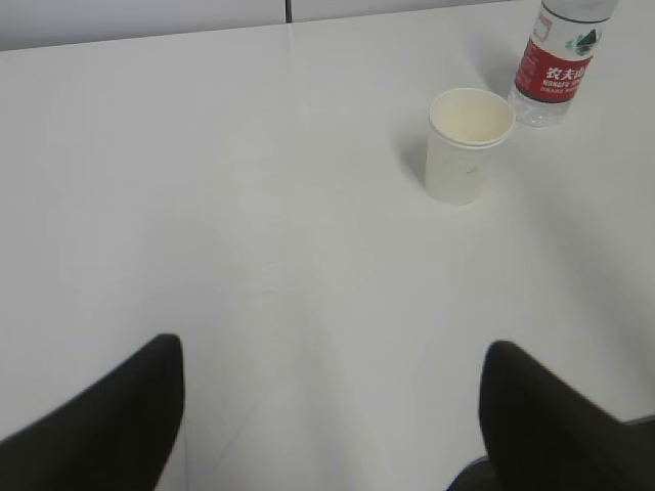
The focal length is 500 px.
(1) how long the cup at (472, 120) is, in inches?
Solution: Somewhere around 3.9 inches.
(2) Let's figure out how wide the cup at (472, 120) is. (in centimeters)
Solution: 5.5 centimeters, roughly.
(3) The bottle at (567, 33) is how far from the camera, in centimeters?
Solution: 45.5 centimeters.
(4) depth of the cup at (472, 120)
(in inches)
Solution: Its depth is about 17.5 inches.
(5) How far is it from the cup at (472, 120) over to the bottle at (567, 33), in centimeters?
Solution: 11.8 centimeters or so.
